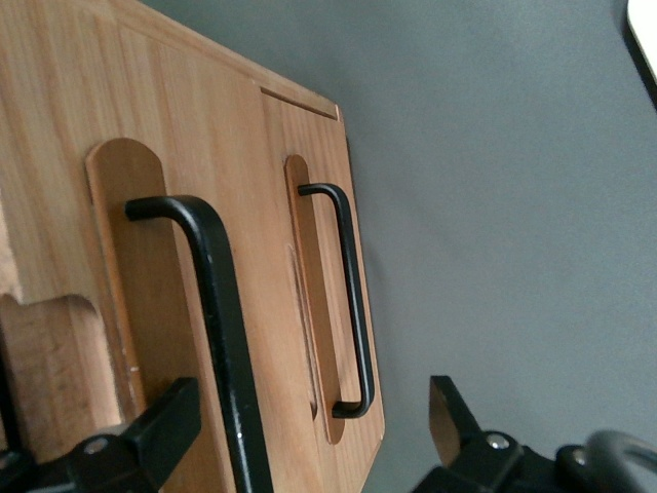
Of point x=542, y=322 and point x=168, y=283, point x=542, y=322 is lower.
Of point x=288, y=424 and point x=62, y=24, point x=288, y=424 is lower.
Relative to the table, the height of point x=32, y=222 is 12 inches.
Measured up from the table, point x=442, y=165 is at 0 inches.
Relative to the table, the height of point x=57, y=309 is 12 inches.
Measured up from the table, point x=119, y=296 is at 11 inches.
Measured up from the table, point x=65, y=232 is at 12 inches.
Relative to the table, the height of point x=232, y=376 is 11 inches.
